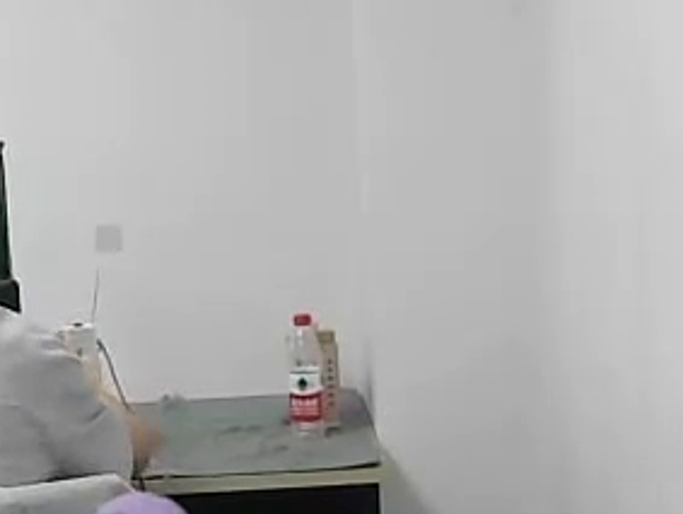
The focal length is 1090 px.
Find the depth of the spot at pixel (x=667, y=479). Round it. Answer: Roughly 1.3 m.
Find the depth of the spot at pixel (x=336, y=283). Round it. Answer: Roughly 2.1 m.
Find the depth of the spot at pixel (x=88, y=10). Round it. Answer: Roughly 2.1 m.
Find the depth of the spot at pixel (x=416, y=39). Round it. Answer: Roughly 1.9 m.
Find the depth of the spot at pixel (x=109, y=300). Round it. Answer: Roughly 2.2 m.
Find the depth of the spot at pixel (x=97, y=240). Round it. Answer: Roughly 2.2 m.
